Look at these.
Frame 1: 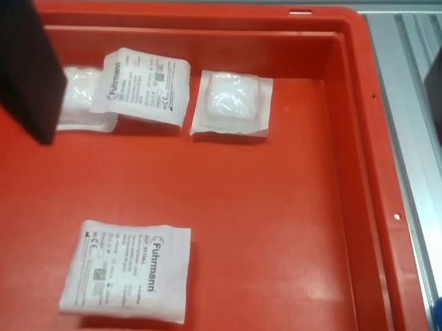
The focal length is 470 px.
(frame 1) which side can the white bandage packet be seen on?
left
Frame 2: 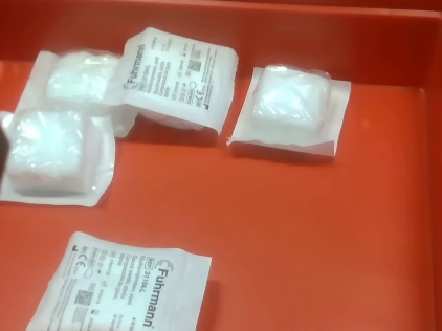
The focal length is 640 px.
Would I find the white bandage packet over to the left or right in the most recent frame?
right
